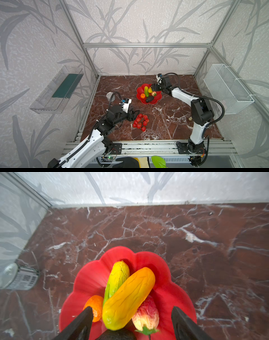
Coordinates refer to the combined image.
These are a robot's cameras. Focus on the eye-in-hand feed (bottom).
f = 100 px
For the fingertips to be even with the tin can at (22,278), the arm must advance 179 mm.
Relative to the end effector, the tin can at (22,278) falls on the left.
